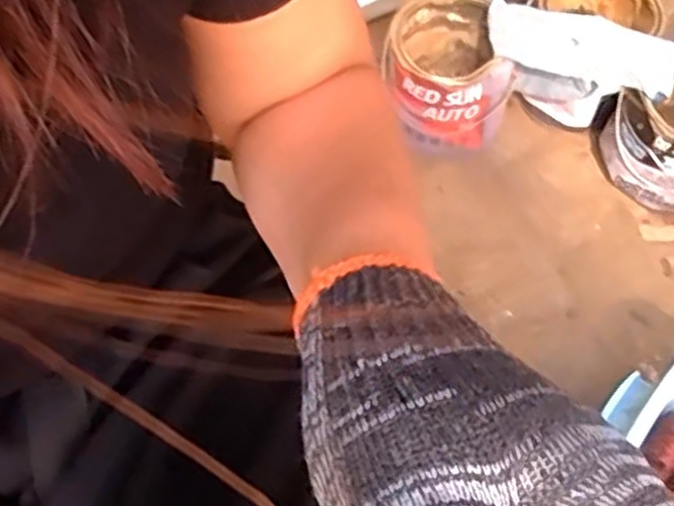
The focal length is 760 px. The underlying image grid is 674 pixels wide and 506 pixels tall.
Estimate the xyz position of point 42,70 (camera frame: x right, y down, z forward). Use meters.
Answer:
(-0.071, -0.044, 0.187)

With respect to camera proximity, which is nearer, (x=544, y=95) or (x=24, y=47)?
(x=24, y=47)

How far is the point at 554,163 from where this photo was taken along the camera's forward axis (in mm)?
1021

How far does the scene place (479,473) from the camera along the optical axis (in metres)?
0.159

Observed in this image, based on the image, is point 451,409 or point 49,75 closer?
point 451,409

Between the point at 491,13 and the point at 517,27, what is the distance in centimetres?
4.5

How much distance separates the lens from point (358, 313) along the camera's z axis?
0.197m

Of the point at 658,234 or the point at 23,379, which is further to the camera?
the point at 658,234

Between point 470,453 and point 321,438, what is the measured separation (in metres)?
0.038

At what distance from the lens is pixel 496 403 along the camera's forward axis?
6.45 inches

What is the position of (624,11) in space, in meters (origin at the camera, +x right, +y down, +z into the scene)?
(0.379, -0.318, 0.978)

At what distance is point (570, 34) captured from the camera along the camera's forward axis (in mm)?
875

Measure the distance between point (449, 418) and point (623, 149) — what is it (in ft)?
2.695

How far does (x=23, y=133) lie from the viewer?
0.189m

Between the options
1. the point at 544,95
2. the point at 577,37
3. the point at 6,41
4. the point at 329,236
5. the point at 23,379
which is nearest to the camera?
the point at 6,41

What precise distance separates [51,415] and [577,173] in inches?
31.20

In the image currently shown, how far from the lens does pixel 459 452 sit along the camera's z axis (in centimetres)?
16.1

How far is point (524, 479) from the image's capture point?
0.154 meters

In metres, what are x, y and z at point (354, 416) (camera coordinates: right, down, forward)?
(0.004, 0.038, 0.176)

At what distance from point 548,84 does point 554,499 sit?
868 millimetres

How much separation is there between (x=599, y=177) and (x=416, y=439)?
35.71 inches

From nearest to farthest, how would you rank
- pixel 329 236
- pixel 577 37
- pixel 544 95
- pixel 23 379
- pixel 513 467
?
pixel 513 467, pixel 329 236, pixel 23 379, pixel 577 37, pixel 544 95

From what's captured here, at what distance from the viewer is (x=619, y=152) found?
0.913 m
